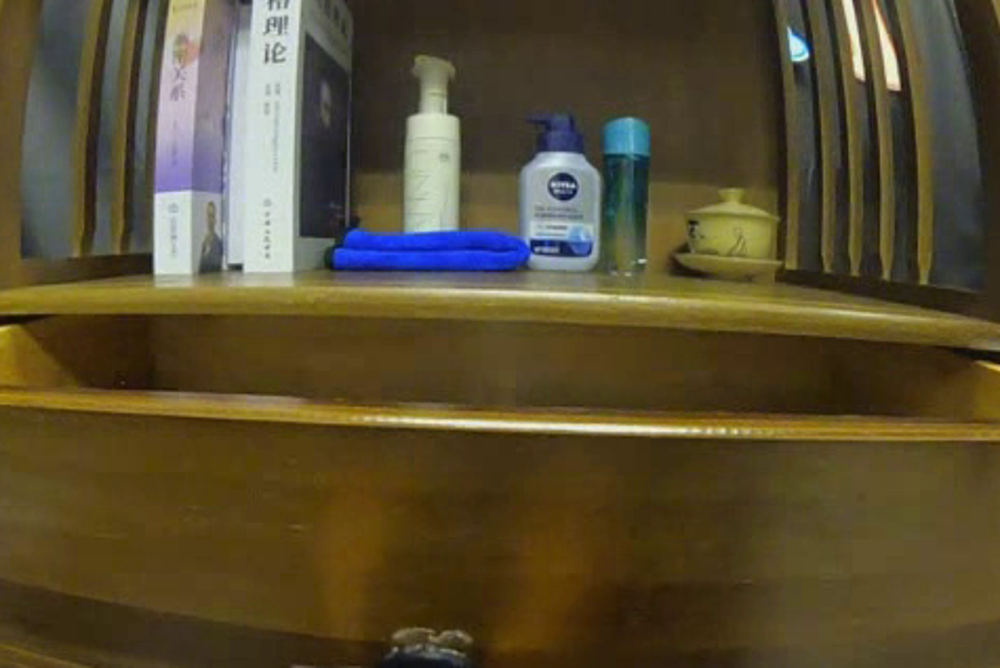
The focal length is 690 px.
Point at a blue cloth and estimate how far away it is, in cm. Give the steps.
Pixel: (447, 247)
Opposite edges: (335, 250), (527, 250)
Size in the image = 527 - 335 = 192 px
Physical size ≈ 13.2 cm
Depth = focal length · physical size / size in the image = 690 · 13.2 / 192 = 47.4 cm
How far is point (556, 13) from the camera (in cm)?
54.7
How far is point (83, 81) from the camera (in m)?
0.373
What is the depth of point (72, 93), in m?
0.757
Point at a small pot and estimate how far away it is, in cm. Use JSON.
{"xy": [727, 226], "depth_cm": 48.2}
